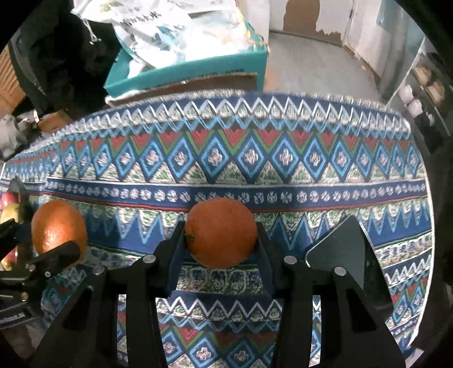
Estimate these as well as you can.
Q: Is it false that the patterned cloth at pixel (307, 162) sits left of the photo's centre?
A: yes
Q: Should a planner that only sees the left half of the picture be able to grasp the patterned cloth at pixel (307, 162)?
A: no
